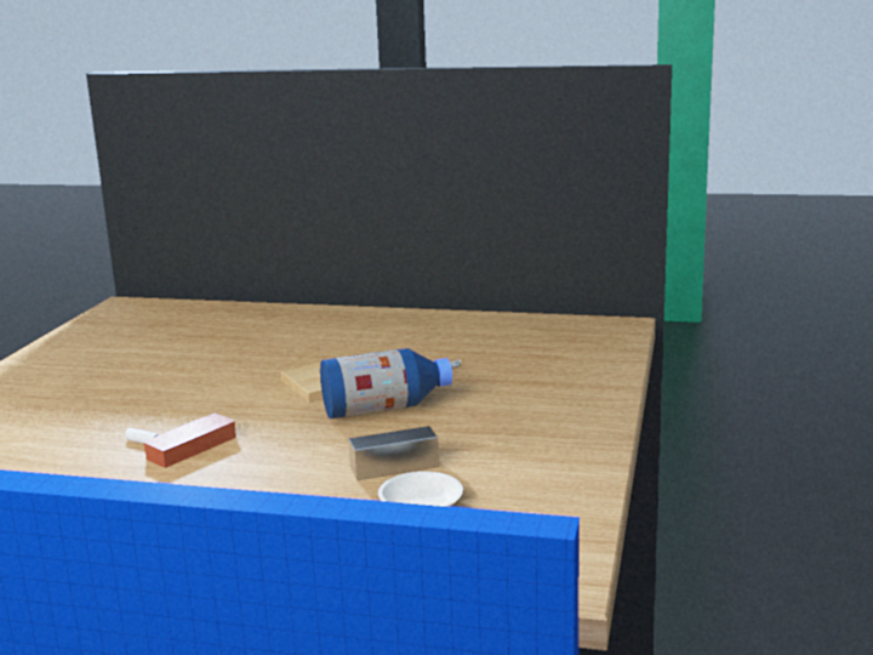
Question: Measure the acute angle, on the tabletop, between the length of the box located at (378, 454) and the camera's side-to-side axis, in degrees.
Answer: 17

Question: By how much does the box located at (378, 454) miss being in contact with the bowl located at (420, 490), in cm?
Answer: 3.0

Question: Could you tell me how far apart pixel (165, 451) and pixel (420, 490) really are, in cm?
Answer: 26.2

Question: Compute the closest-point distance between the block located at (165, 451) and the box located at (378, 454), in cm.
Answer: 14.9

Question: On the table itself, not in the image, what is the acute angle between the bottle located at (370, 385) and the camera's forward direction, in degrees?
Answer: 74

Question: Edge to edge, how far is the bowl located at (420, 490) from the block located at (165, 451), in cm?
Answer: 21.5

